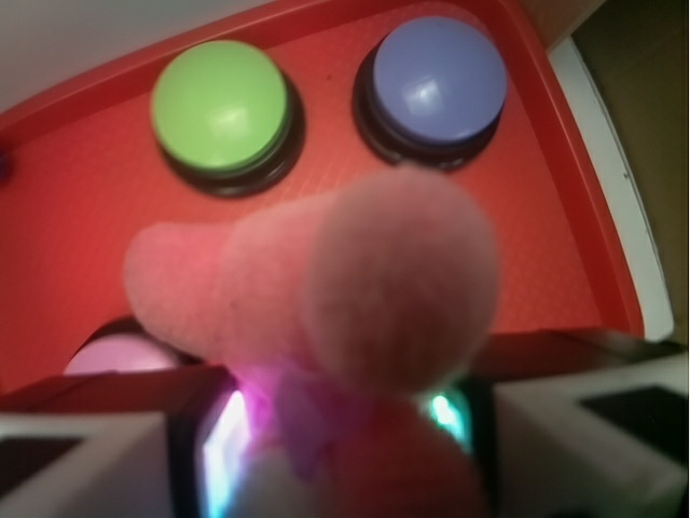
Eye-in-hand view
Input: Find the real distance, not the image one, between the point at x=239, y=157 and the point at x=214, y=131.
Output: About 19 mm apart.
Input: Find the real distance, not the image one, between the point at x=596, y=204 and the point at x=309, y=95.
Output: About 186 mm apart.
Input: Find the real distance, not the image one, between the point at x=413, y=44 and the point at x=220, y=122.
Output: About 109 mm apart.
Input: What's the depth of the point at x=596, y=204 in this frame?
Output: About 201 mm from the camera.
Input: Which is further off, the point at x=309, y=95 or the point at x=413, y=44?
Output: That's the point at x=309, y=95.
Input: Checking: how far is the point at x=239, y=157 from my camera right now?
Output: Maybe 187 mm.
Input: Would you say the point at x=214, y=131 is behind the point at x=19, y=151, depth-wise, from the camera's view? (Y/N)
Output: N
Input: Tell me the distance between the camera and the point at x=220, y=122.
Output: 184 mm.
